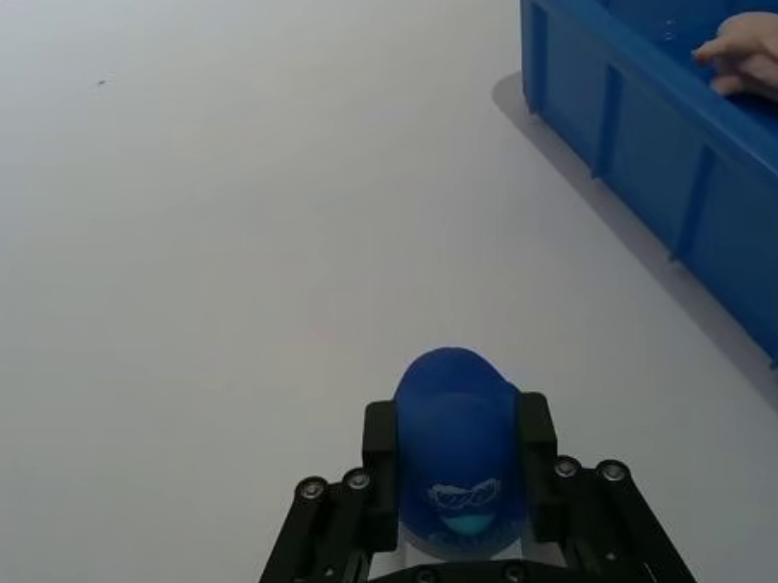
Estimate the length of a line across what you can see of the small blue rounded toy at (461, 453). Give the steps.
True size ≈ 2.9 cm
Edges: (398, 456), (522, 451)
Size in the image = √((522 − 398)² + (456 − 451)²) = 124 px
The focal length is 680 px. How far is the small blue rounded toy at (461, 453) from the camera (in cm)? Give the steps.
Depth = focal length × true size ÷ size in the image = 680 × 2.9 ÷ 124 = 15.9 cm
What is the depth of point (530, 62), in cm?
26.1
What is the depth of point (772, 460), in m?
0.184
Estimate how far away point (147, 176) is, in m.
0.267
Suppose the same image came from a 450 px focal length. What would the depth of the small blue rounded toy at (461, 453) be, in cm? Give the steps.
Depth = focal length × true size ÷ size in the image = 450 × 2.9 ÷ 124 = 10.5 cm
